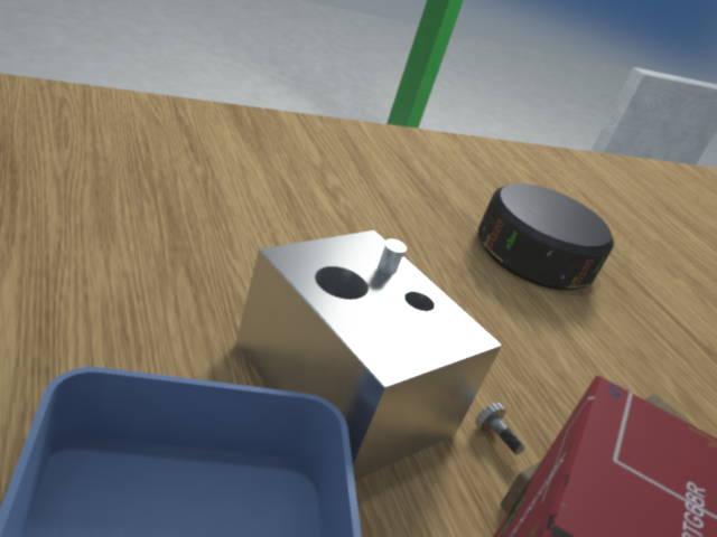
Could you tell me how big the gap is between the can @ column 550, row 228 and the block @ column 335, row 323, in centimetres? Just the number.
13.4
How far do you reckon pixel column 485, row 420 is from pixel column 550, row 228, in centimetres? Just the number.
16.8
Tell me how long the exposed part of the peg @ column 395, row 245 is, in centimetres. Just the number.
1.2
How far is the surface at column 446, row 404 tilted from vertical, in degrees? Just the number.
0
